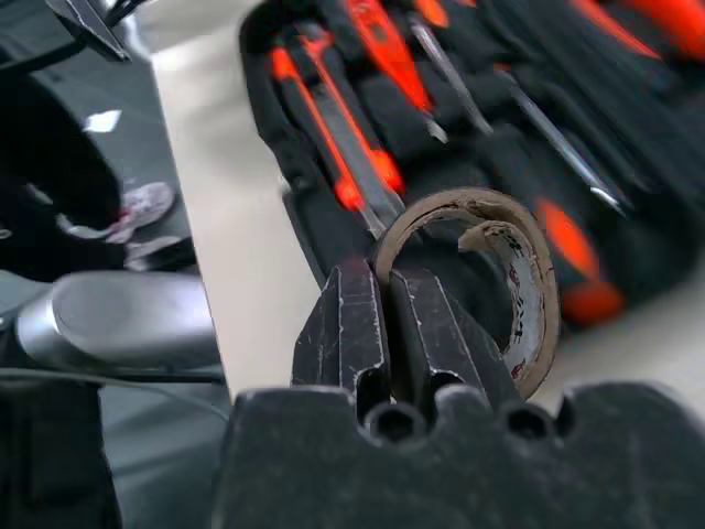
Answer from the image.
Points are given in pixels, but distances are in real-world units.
Measured point to point, the spot at <636, 206> and the spot at <665, 78> are 0.067 m apart.
Measured from the camera, the farther of the grey-brown tape roll at <518, 277> and the spot at <636, 206> is the spot at <636, 206>.
A straight line from the spot at <596, 58> to the grey-brown tape roll at <518, 277> would be 0.134 m long.
The camera sees the spot at <665, 78> at a depth of 0.189 m.
Of the spot at <260, 243> and the spot at <485, 351>, the shallower in depth is the spot at <485, 351>.
Comparing the spot at <596, 58> and the spot at <678, 281>, the smaller distance from the camera belongs to the spot at <678, 281>.
The spot at <440, 427> appears at a camera distance of 0.058 m.
